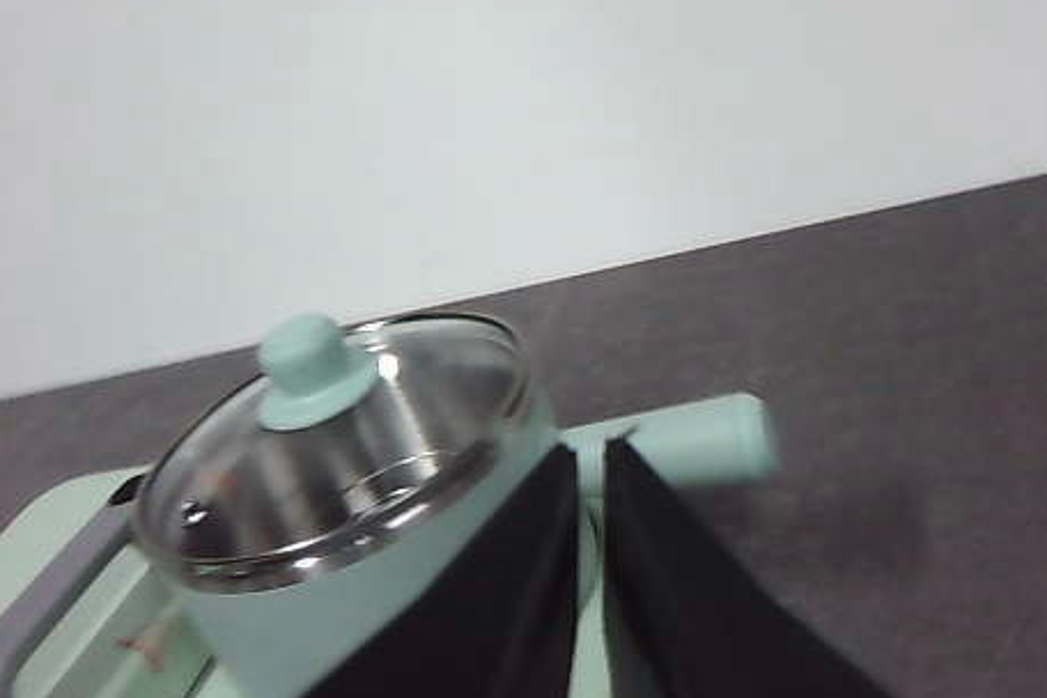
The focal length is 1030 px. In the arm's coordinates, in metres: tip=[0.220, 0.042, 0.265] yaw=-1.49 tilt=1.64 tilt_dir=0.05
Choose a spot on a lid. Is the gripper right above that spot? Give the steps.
Lid: pixel (336, 441)
Spot straight below the gripper: below the image
Error right in the image ~ -0.130 m
Error up in the image ~ 0.238 m
Image right, in the arm's axes = (cos(yaw), sin(yaw)) = (cos(-1.49), sin(-1.49)) = (0.081, -0.997)
Image up, in the arm's axes = (-sin(yaw), cos(yaw)) = (0.997, 0.081)
Move = error right * image right + error up * image up = -0.130 * (0.081, -0.997) + 0.238 * (0.997, 0.081) = (0.227, 0.149) m
New position = tip + move = (0.220, 0.042) + (0.227, 0.149) = (0.447, 0.191) m
Length of the move = sqrt(0.227**2 + 0.149**2) = 0.272 m
Lined up (within 0.02 m)? 0.272 >= 0.02, so no
